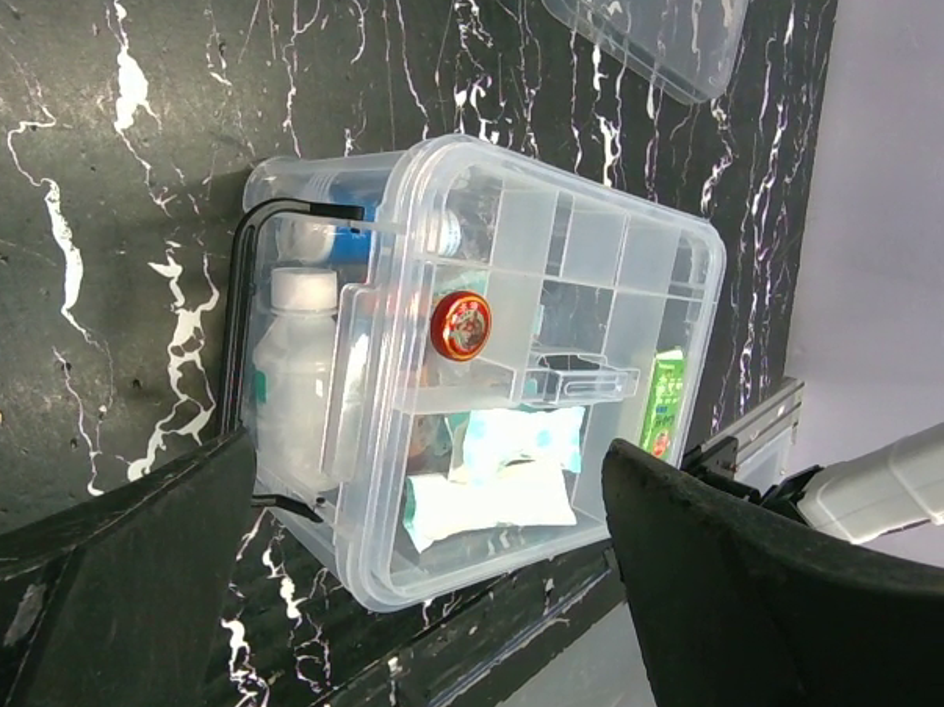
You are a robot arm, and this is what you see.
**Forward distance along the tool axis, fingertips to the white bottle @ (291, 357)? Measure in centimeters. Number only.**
9.3

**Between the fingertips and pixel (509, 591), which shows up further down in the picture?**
Pixel (509, 591)

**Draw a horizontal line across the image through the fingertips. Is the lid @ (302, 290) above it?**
Yes

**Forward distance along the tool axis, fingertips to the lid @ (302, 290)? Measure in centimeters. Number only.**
11.4

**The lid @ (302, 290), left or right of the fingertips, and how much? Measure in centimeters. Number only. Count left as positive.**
5.5

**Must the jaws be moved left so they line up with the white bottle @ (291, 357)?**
Yes

